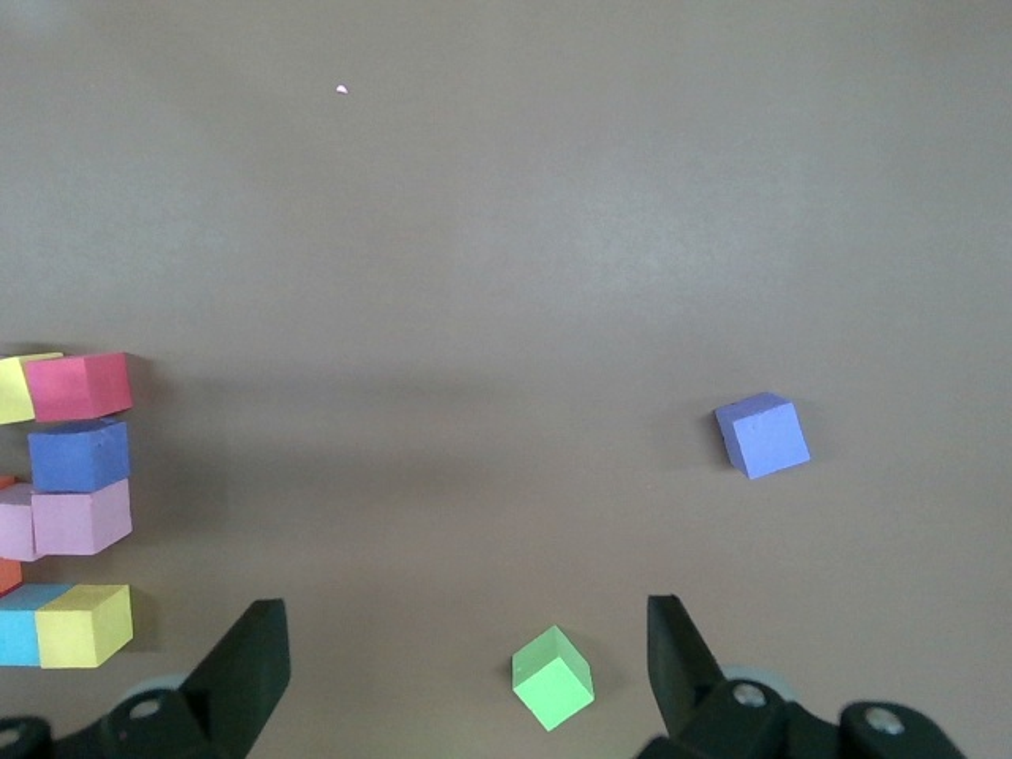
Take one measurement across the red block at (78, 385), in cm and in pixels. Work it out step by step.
Real size ≈ 6.3 cm
Opposite edges: (74, 356), (83, 420)
Size in pixels = sqrt((83 - 74)^2 + (420 - 356)^2) = 65 px
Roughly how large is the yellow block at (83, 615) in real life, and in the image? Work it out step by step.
Real size ≈ 8.4 cm
Opposite edges: (83, 585), (83, 668)
Size in pixels = 668 - 585 = 83 px
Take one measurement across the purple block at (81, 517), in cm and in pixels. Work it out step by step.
Real size ≈ 6.2 cm
Opposite edges: (78, 494), (87, 553)
Size in pixels = sqrt((87 - 78)^2 + (553 - 494)^2) = 60 px
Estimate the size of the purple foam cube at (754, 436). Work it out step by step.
Real size ≈ 7.0 cm
Opposite edges: (726, 446), (799, 422)
Size in pixels = sqrt((799 - 726)^2 + (446 - 422)^2) = 77 px
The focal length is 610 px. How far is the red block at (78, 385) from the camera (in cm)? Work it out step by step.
Depth = focal length * real size / size in pixels = 610 * 6.3 / 65 = 59.1 cm
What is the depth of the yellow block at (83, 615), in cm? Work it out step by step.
Depth = focal length * real size / size in pixels = 610 * 8.4 / 83 = 61.7 cm
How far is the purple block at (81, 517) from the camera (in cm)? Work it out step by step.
Depth = focal length * real size / size in pixels = 610 * 6.2 / 60 = 63.0 cm
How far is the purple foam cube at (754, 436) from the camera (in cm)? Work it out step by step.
Depth = focal length * real size / size in pixels = 610 * 7.0 / 77 = 55.5 cm
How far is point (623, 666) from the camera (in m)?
0.667
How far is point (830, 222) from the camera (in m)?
0.589
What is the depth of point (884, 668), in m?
0.654
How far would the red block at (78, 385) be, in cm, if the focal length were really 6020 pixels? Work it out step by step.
Depth = focal length * real size / size in pixels = 6020 * 6.3 / 65 = 583.5 cm
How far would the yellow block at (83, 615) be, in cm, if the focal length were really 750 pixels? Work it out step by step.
Depth = focal length * real size / size in pixels = 750 * 8.4 / 83 = 75.9 cm
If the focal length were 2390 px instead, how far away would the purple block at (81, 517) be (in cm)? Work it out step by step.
Depth = focal length * real size / size in pixels = 2390 * 6.2 / 60 = 247.0 cm
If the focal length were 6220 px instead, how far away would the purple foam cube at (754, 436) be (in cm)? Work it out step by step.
Depth = focal length * real size / size in pixels = 6220 * 7.0 / 77 = 565.5 cm
